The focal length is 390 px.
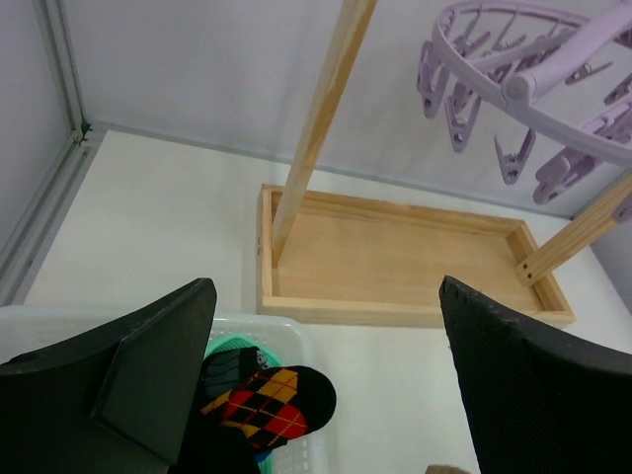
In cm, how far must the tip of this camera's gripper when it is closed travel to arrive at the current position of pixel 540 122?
26.2

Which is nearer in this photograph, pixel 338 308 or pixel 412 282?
pixel 338 308

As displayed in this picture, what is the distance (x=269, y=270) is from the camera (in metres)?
0.569

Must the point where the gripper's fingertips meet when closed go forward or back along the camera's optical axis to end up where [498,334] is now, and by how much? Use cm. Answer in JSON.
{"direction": "back", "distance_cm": 5.1}

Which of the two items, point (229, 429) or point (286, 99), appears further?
point (286, 99)

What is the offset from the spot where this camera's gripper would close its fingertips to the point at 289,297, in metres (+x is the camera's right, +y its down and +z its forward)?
(-0.050, 0.075, 0.455)

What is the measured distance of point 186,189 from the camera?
0.683 metres

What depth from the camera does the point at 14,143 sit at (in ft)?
1.808

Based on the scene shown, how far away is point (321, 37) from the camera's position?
63.1 centimetres

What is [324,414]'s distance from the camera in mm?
398

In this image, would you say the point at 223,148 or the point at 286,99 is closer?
the point at 286,99

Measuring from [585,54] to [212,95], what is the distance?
0.573m

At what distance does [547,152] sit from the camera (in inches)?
33.04

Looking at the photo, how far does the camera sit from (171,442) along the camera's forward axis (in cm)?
11.0

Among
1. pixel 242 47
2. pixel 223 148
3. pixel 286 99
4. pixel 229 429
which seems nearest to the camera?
pixel 229 429

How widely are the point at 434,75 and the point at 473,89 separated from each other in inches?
4.14

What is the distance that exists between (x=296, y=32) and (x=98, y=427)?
0.663m

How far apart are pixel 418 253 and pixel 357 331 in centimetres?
22.3

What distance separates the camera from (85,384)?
2.83 inches

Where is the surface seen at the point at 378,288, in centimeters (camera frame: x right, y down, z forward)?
(9.9, 8.8, 66.5)

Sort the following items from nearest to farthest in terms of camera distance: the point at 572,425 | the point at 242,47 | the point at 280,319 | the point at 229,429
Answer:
1. the point at 572,425
2. the point at 229,429
3. the point at 280,319
4. the point at 242,47

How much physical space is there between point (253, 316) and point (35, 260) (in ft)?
1.120

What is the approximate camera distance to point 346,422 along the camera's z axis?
0.515 meters

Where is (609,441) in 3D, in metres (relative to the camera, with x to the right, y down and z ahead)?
(0.046, 0.033, 0.061)

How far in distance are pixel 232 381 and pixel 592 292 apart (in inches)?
31.91

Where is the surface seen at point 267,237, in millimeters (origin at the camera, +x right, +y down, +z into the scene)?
(-83, 0, 598)

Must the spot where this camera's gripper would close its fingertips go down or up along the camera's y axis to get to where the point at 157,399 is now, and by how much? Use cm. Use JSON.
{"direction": "down", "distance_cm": 2.4}
